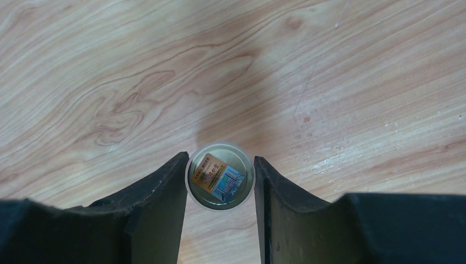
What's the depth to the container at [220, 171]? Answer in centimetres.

around 13.1cm

